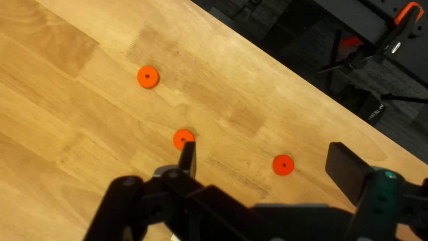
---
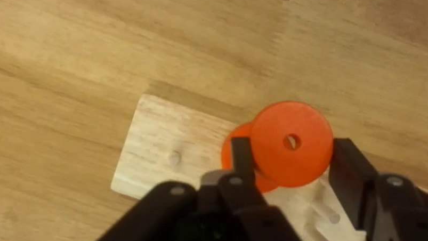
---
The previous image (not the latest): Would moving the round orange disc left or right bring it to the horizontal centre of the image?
Left

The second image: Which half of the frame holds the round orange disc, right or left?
Right

